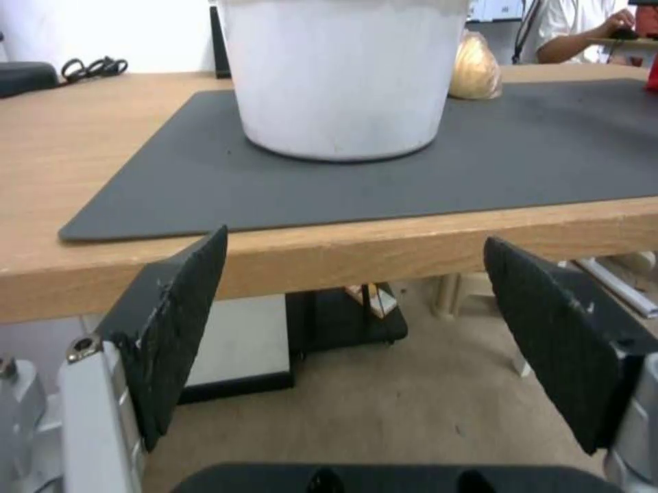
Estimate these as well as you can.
nearer of the dark grey rectangular mat at (480, 150) and the spot at (218, 111): the dark grey rectangular mat at (480, 150)
the spot at (570, 335) camera depth: 8.5 cm
the spot at (173, 72) distance from lens: 74.1 cm
the spot at (630, 359) depth: 7.2 cm
far object the spot at (375, 345) vs the spot at (28, 119): the spot at (375, 345)
viewer distance to the spot at (392, 361): 120.1 cm
